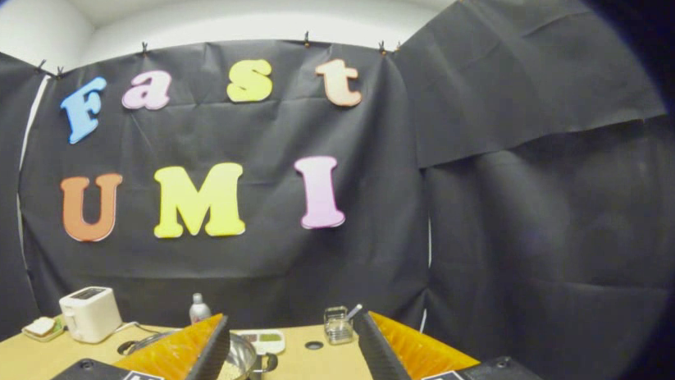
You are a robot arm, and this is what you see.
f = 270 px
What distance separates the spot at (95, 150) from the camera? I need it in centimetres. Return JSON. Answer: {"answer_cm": 75.2}
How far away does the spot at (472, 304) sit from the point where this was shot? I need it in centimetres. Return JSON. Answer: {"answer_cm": 74.9}
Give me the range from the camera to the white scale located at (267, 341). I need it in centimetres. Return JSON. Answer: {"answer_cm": 63.4}
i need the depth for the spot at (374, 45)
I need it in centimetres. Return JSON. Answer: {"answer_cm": 132.8}
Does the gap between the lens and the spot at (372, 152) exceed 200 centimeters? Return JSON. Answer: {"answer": false}
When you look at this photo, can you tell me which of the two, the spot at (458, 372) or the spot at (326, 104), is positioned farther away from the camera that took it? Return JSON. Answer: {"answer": "spot at (326, 104)"}
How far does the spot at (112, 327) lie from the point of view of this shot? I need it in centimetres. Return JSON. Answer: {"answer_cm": 51.1}
